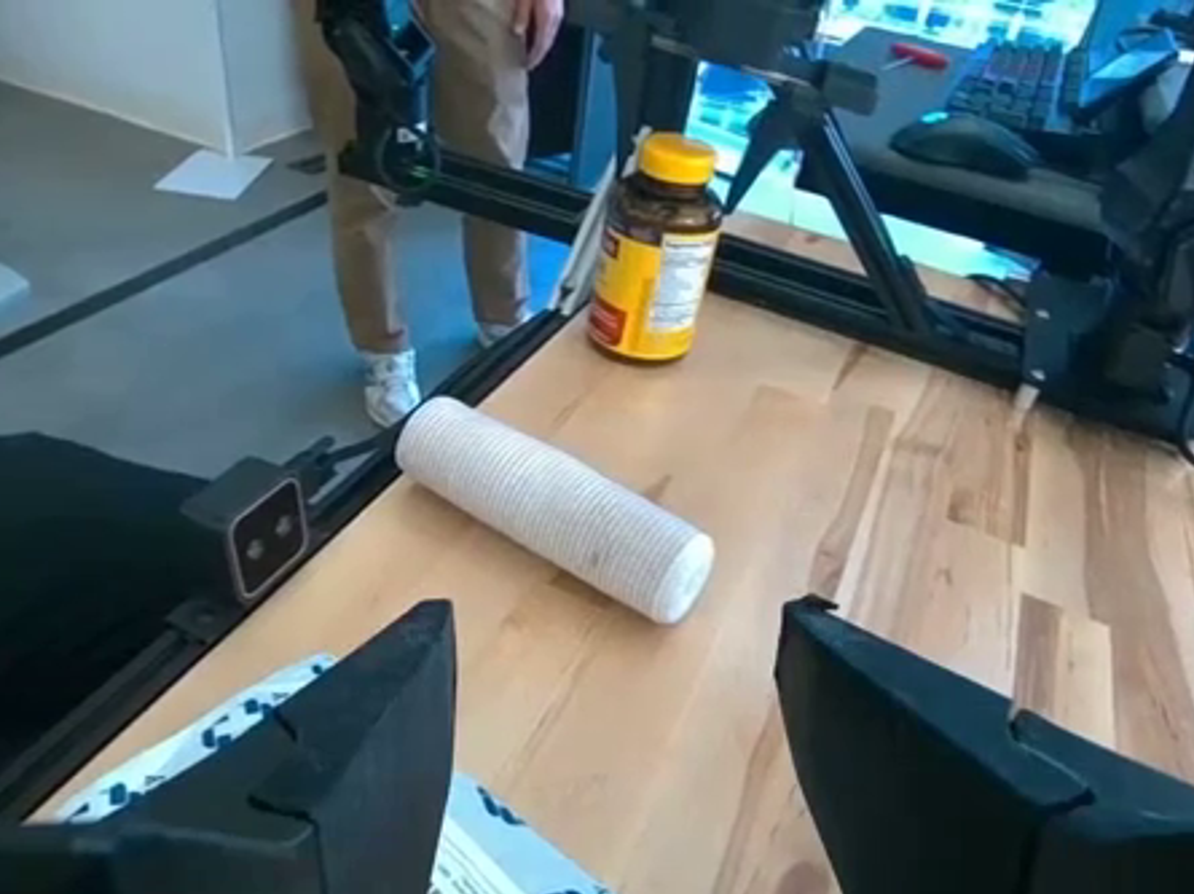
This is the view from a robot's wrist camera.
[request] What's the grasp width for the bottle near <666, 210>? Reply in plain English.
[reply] Something like 0.07 m.
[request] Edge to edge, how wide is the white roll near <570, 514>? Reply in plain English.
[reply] roughly 0.05 m
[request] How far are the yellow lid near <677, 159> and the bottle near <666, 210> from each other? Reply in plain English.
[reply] The distance is about 0.03 m.
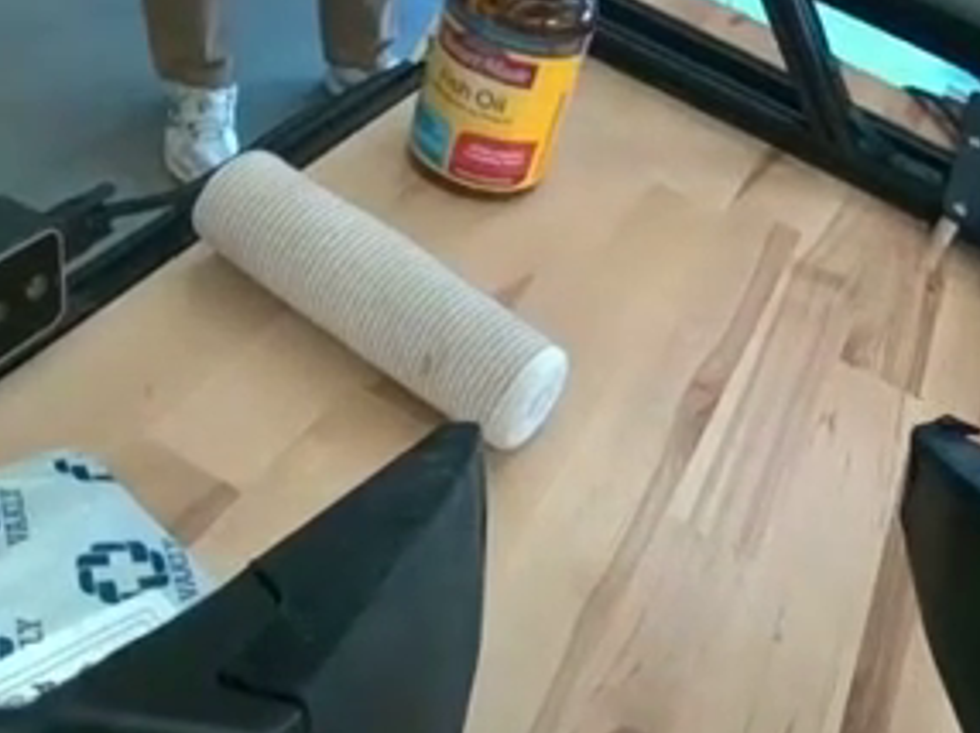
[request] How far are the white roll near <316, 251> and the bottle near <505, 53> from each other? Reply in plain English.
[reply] The distance is about 0.14 m.
